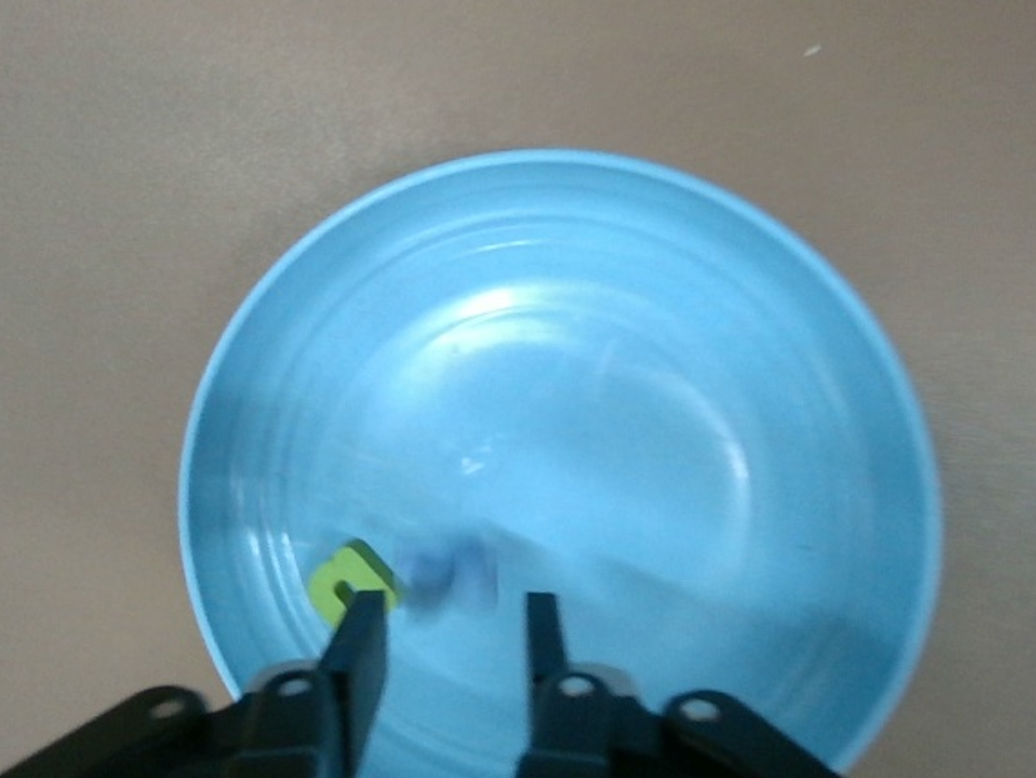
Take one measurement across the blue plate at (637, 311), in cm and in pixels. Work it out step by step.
Real size ≈ 19.9 cm
Edge pixels: (180, 530), (925, 427)
Apparent size = √((925 - 180)² + (530 - 427)²) = 752 px
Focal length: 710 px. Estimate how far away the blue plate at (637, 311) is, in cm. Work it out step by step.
Distance = focal length × real size / apparent size = 710 × 19.9 / 752 = 18.8 cm
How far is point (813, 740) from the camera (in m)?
0.187
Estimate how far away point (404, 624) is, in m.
0.215
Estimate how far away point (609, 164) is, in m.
0.177
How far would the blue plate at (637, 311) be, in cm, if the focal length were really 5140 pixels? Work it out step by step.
Distance = focal length × real size / apparent size = 5140 × 19.9 / 752 = 136.0 cm
